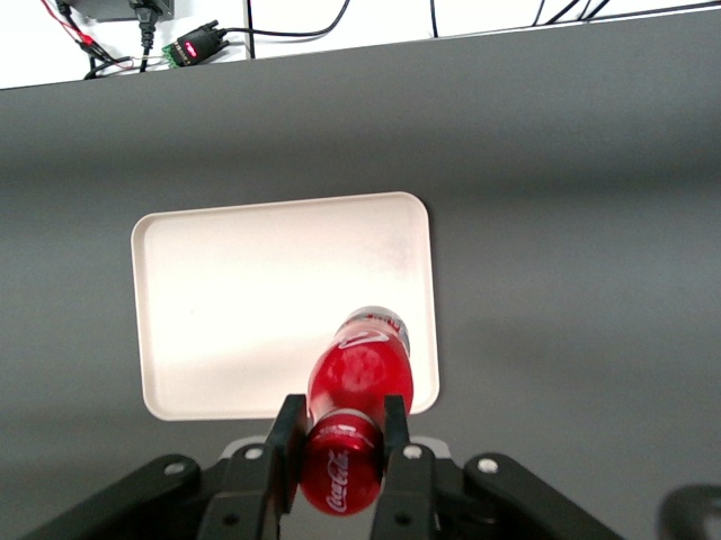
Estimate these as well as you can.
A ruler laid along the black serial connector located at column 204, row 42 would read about 0.083 m.
